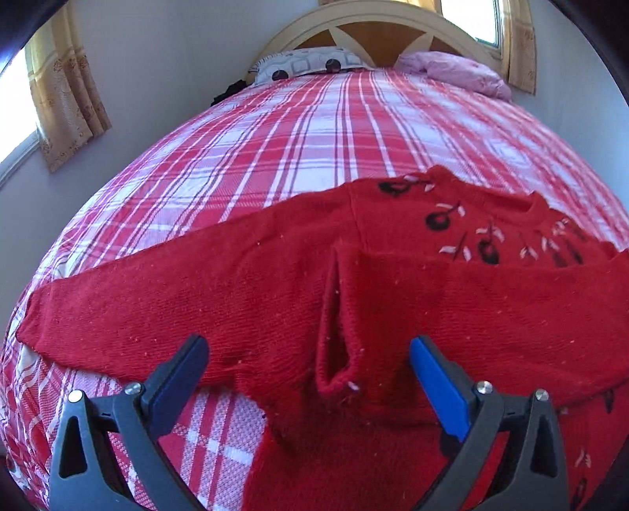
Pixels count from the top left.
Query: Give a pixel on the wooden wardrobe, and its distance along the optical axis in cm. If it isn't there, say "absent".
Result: absent
Query: Where in the image can you see the red sweater? If it isn't there, say "absent".
Result: (393, 283)
Query: Where in the image can you see the plaid bed? If it isn't there, say "absent".
Result: (315, 130)
